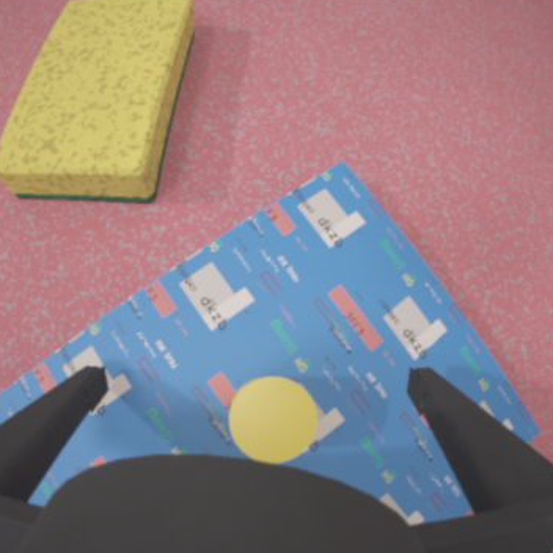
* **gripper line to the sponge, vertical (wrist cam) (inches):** up by 4.0
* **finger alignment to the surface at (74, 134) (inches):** left by 3.0 / up by 3.4
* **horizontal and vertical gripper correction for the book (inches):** right by 0.5 / up by 0.5
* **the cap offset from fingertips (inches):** right by 0.3 / down by 0.1 / back by 0.6
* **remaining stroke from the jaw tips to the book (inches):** 1.0
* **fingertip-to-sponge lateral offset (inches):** left by 2.7
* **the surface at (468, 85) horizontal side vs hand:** right
